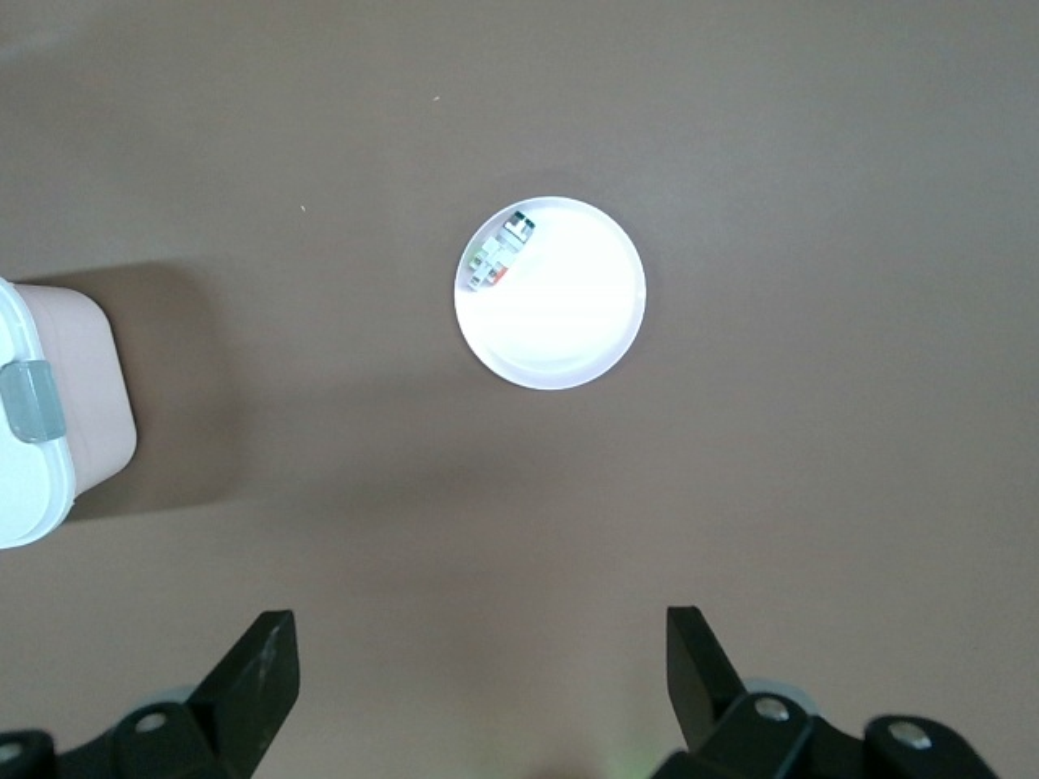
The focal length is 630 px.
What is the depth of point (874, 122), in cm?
58.9
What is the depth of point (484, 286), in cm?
61.8
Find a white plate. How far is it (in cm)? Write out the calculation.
Pixel: (562, 309)
Endpoints: (549, 197), (549, 390)
Apparent size = 390 - 197 = 193 px
Real size ~ 18.7 cm
Distance = focal length * real size / apparent size = 630 * 18.7 / 193 = 61.0 cm
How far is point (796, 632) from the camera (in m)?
0.68
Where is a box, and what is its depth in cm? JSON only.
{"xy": [33, 404], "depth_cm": 49.6}
